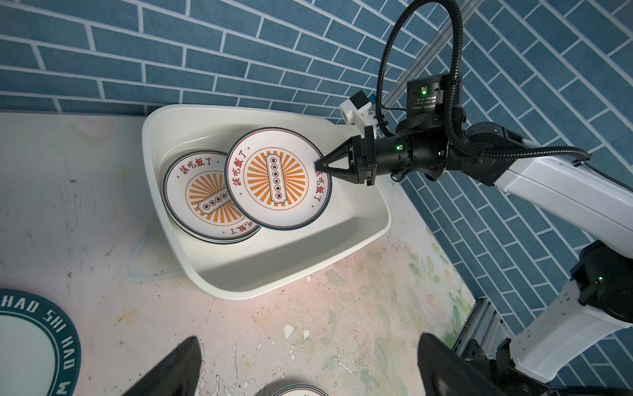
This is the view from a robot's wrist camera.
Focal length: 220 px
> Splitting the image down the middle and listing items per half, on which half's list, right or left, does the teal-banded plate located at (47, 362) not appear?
Right.
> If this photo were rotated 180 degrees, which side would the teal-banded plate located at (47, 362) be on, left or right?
Right.
